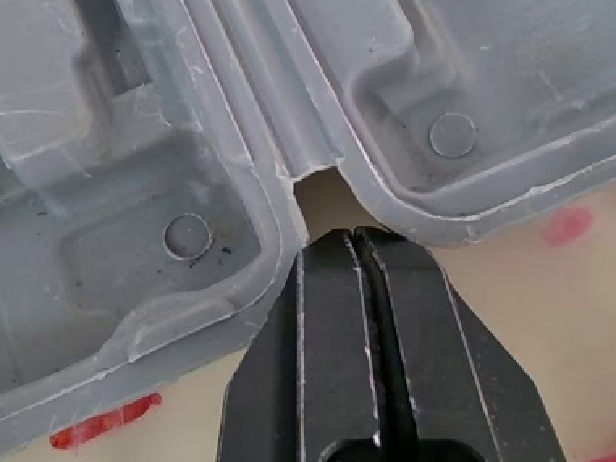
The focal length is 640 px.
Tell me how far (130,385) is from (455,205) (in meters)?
0.053

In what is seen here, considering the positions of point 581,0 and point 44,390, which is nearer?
point 44,390

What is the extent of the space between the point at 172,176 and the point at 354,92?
3.3 centimetres

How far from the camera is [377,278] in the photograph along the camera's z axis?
85 mm

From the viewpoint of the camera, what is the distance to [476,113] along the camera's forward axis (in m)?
0.104

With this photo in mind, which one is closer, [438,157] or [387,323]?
[387,323]

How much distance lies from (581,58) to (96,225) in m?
0.086

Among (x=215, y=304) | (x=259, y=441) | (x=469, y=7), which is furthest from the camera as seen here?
(x=469, y=7)

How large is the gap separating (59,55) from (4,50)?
10mm

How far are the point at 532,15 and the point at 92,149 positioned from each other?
3.05 inches

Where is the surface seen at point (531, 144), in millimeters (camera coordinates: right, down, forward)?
(35, -14, 102)

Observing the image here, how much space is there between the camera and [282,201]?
0.301 ft

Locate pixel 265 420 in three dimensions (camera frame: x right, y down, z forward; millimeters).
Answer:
(-4, 18, 61)

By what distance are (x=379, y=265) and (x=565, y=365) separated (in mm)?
42

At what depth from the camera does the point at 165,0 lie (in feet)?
0.328

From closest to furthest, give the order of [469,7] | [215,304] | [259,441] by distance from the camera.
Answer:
[259,441] < [215,304] < [469,7]

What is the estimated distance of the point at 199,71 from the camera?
9.6 centimetres

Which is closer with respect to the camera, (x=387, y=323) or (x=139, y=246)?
(x=387, y=323)

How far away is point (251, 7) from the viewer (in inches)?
3.93

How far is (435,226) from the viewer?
0.303 ft

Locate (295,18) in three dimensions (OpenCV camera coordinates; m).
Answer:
(-0.002, -0.034, 0.100)

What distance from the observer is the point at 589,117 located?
0.100m

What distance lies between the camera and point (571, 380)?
0.105 m
